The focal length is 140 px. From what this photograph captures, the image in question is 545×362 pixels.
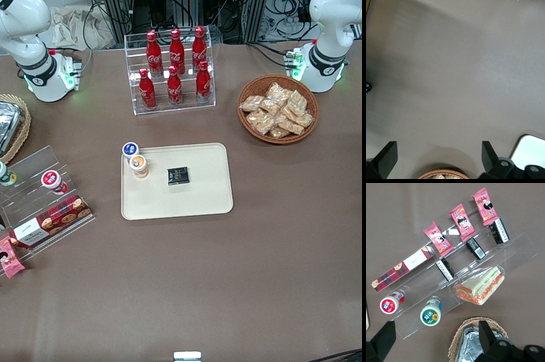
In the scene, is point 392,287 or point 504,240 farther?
point 392,287

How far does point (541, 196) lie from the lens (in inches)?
22.51

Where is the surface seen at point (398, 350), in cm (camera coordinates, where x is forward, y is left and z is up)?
(64.0, 26.0, -35.8)

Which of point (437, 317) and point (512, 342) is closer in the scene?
point (437, 317)

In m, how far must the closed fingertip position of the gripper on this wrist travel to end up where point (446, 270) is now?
0.308

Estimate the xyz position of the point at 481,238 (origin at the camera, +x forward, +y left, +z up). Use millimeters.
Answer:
(584, -103, 136)

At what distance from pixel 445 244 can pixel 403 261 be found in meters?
0.159

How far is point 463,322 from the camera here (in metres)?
0.610

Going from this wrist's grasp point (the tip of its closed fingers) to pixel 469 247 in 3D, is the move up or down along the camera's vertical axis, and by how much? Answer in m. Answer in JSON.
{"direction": "up", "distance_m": 0.133}

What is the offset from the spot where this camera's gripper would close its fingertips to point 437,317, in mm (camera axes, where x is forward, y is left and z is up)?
(226, 30, -66)

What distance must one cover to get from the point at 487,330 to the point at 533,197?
2.068 ft

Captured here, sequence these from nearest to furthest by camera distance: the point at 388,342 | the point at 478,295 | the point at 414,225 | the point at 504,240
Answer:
1. the point at 388,342
2. the point at 478,295
3. the point at 504,240
4. the point at 414,225

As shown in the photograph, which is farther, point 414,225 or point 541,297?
point 541,297

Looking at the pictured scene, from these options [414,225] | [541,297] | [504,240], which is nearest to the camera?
[504,240]

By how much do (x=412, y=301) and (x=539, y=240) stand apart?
0.579 m

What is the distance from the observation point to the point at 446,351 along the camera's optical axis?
0.644 m

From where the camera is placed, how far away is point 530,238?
58.9cm

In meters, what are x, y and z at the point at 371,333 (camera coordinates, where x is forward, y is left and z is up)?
(0.628, 0.383, -0.278)

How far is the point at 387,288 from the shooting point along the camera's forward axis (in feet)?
1.971

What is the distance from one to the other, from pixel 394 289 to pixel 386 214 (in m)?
0.311

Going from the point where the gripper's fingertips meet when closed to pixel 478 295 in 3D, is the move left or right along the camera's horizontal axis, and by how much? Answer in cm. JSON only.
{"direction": "right", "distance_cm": 7.3}

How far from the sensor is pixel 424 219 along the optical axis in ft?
1.885

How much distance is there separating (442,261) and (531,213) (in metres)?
0.412

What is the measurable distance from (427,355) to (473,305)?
1.035 feet

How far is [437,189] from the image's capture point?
1.846ft

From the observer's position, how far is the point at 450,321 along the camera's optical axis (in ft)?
2.060

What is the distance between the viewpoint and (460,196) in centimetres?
56.7
